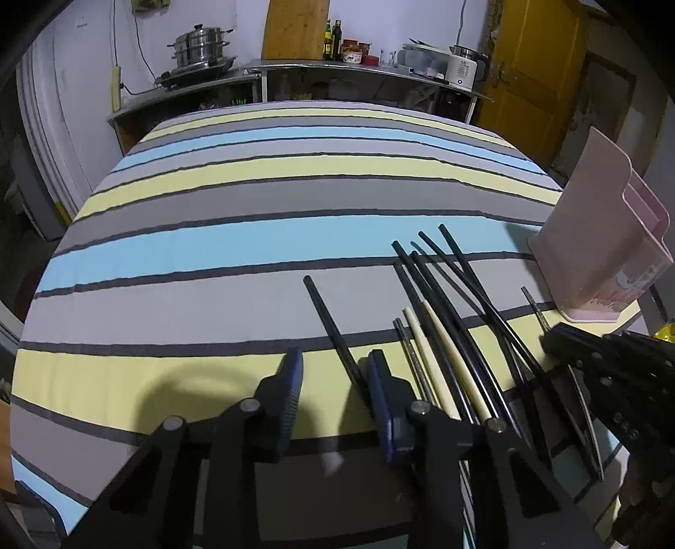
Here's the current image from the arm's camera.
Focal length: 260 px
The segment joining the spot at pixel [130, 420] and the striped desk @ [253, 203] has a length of 17.5 centimeters.
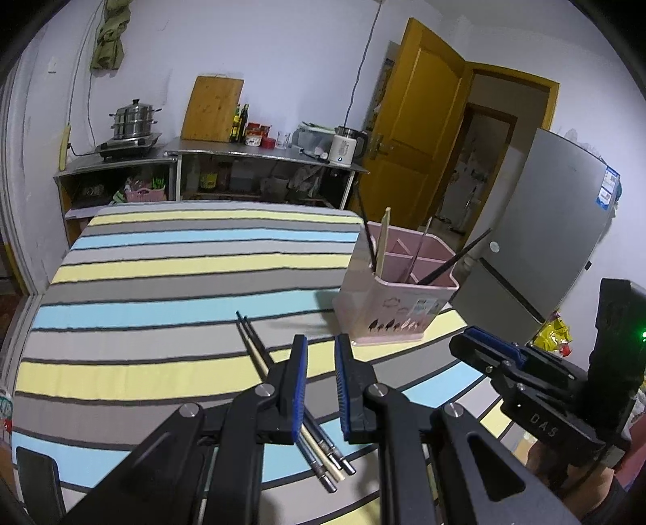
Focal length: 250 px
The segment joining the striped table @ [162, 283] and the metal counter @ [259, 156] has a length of 100.0 centimeters.
